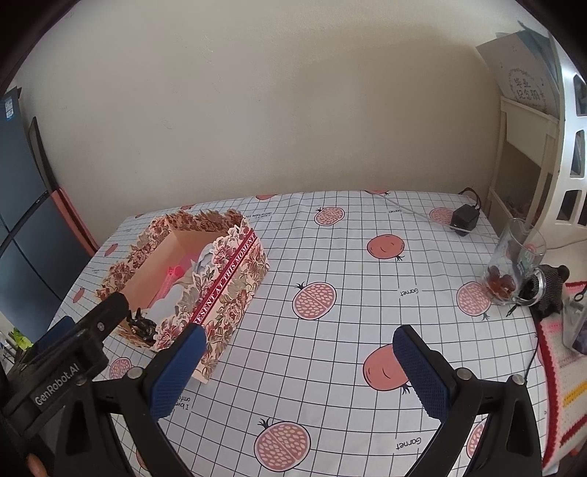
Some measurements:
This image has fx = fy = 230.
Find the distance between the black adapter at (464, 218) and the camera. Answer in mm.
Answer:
~341mm
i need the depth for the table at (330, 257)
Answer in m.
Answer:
~0.390m
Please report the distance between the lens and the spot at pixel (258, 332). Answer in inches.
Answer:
~12.3in
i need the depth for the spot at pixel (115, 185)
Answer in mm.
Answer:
~755mm
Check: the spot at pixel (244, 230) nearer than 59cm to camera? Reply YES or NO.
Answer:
YES
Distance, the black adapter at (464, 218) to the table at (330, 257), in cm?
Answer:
~27.6cm
